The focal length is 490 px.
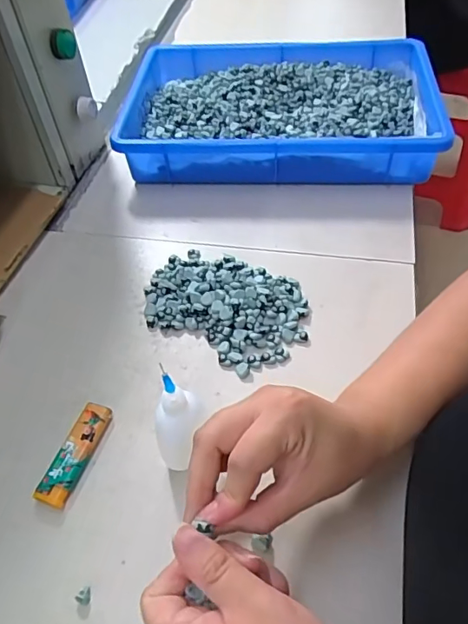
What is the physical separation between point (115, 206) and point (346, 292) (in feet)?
0.95

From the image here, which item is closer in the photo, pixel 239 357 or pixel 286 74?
pixel 239 357

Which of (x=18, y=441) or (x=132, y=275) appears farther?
(x=132, y=275)

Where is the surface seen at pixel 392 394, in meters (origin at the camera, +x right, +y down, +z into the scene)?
(0.103, 0.053, 0.319)

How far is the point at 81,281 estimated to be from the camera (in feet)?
1.62

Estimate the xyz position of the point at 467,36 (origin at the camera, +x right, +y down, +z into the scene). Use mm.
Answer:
(615, -723, 1302)

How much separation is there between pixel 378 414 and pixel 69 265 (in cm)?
35.2

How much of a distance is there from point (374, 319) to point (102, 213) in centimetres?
32.8

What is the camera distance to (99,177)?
2.017 ft

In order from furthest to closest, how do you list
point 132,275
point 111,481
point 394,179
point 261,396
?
point 394,179, point 132,275, point 111,481, point 261,396

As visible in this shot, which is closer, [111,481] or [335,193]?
[111,481]

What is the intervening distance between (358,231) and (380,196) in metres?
0.08

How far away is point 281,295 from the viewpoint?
1.493 feet

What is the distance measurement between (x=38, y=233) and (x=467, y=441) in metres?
0.46

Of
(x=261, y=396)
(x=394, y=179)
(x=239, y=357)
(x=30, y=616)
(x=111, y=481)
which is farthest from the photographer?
(x=394, y=179)

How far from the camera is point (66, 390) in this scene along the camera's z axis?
0.40m

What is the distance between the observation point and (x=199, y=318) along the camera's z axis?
44.4 cm

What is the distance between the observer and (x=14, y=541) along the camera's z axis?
334mm

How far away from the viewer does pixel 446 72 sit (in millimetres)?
1391

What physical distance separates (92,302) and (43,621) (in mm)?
265

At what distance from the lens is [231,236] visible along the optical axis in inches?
20.52

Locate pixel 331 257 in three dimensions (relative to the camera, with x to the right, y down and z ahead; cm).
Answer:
(9.8, -5.5, 49.6)

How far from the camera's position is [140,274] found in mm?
499
